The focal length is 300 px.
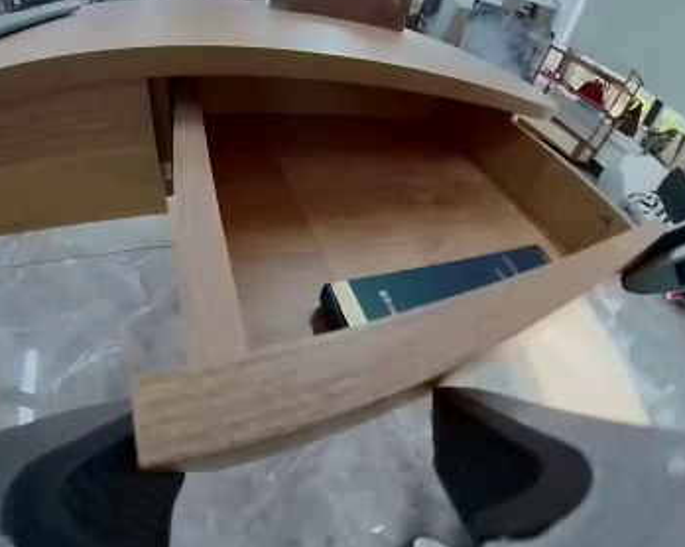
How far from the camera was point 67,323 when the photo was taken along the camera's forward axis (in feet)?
1.261

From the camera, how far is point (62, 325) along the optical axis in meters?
0.378

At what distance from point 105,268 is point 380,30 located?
626mm

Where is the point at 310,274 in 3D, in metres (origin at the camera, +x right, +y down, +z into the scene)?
(-0.019, 0.001, 0.173)

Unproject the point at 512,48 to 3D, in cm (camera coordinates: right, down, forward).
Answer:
(128.0, -157.3, 167.3)

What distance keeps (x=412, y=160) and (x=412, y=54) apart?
10.3 centimetres

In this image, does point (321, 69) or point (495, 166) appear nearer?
point (321, 69)

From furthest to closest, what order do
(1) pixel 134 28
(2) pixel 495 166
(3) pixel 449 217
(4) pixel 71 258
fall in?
(4) pixel 71 258
(2) pixel 495 166
(3) pixel 449 217
(1) pixel 134 28

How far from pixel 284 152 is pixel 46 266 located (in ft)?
1.874

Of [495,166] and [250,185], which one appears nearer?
[250,185]

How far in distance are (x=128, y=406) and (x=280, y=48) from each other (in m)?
0.160

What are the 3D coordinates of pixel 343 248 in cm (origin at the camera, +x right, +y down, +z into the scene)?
(0.1, -1.6, 19.2)

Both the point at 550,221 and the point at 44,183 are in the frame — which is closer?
the point at 44,183

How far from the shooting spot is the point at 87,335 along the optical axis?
389 mm

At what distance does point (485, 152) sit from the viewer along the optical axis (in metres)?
0.319

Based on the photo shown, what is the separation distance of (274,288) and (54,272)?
1.900 feet

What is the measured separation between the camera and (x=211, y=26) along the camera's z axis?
5.71 inches

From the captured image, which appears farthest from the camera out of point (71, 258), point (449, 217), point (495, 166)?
point (71, 258)

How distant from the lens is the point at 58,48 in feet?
0.273

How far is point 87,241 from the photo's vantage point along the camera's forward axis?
1.593 ft

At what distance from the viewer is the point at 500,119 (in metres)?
0.293

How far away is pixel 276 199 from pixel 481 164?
26.7 cm

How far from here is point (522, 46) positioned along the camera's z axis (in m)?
1.667
